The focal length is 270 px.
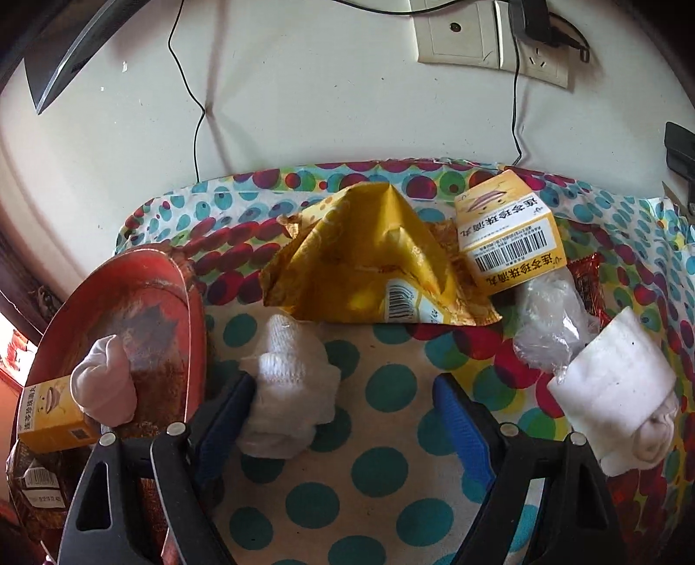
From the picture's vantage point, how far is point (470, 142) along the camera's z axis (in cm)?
23.3

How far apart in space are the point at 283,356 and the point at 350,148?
25.9cm

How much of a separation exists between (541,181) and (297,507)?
0.326 metres

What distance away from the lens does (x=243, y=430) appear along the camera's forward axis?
96 mm

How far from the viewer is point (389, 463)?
10.3 centimetres

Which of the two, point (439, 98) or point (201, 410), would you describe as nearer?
point (201, 410)

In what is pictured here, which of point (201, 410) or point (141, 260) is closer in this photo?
point (201, 410)

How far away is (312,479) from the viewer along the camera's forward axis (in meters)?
0.104

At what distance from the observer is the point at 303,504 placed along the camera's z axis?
96 millimetres

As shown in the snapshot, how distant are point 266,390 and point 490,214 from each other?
13.4 cm

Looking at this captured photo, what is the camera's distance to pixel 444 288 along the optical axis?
10.4cm

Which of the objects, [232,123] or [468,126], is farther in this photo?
[232,123]

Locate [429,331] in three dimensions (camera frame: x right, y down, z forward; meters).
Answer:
(0.047, 0.017, 0.139)

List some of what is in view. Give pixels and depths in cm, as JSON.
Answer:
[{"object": "white wall", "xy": [303, 108], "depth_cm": 23.9}]

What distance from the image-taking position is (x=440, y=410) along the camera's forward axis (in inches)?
4.10

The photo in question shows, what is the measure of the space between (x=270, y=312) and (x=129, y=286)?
19.1 cm

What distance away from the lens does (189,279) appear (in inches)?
5.65

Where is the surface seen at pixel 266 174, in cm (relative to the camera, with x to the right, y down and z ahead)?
(-7.6, -12.5, 23.8)
